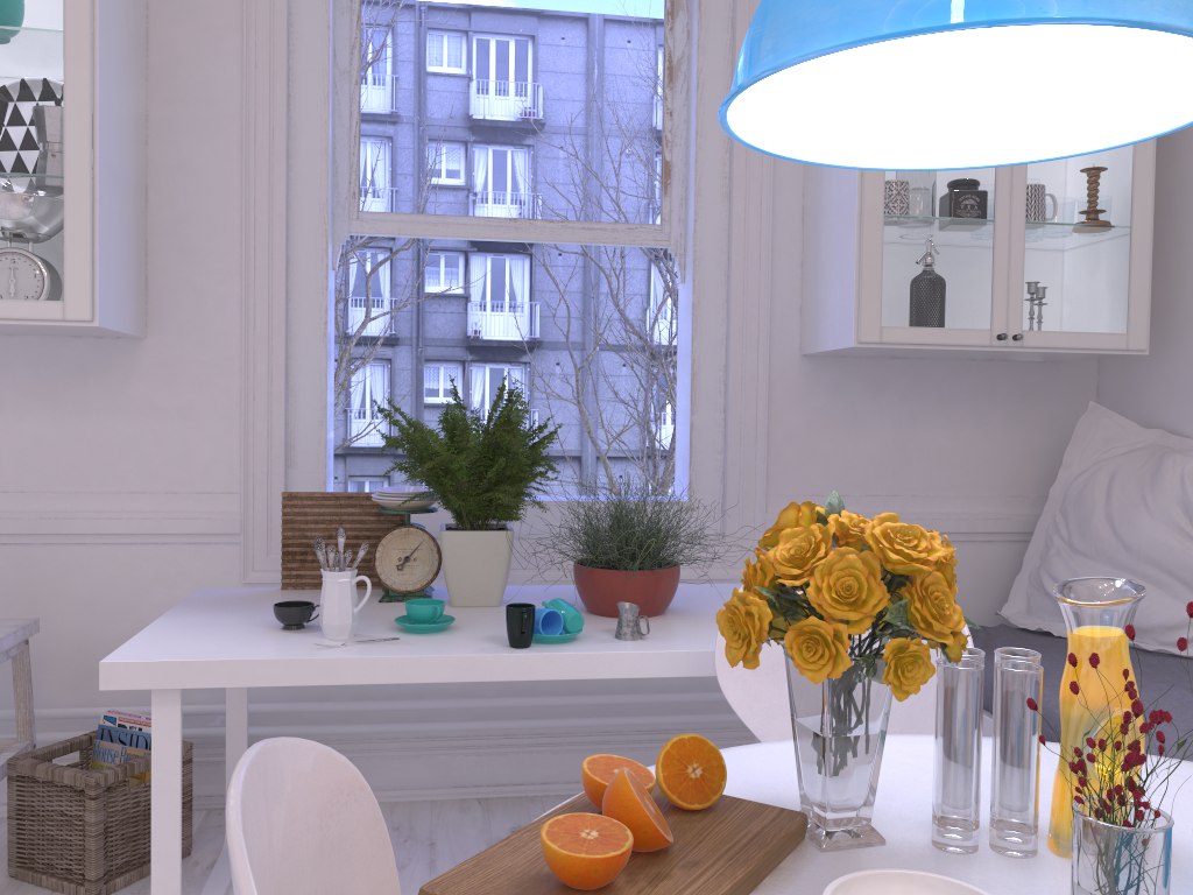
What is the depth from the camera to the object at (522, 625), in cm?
192.6
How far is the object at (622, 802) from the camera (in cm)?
99.0
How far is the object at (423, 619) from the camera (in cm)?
206.9
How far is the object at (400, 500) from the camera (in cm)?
244.4
